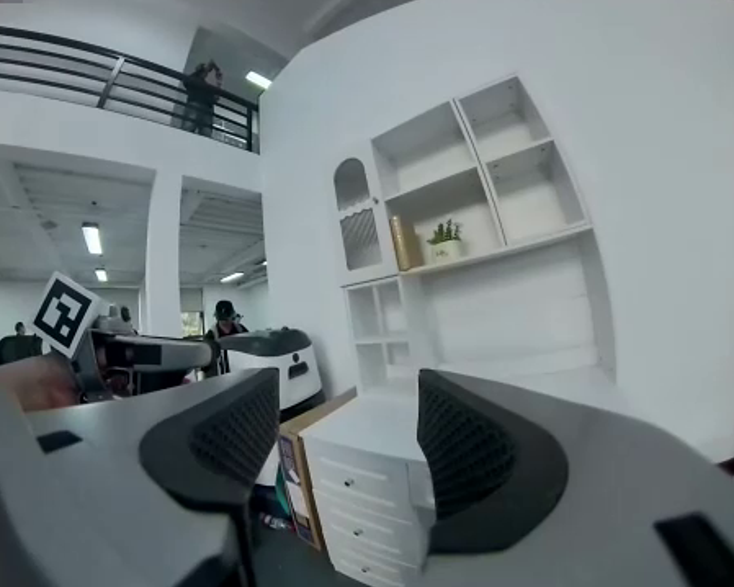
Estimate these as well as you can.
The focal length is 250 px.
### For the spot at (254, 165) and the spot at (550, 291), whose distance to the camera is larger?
the spot at (254, 165)

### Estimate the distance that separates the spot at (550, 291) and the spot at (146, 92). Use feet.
11.1 ft

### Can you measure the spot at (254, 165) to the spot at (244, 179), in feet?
0.7 ft

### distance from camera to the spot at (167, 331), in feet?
4.5 ft

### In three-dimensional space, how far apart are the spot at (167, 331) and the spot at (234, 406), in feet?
6.0 ft

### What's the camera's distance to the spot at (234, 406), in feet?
0.2 ft

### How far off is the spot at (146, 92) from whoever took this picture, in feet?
4.3 ft

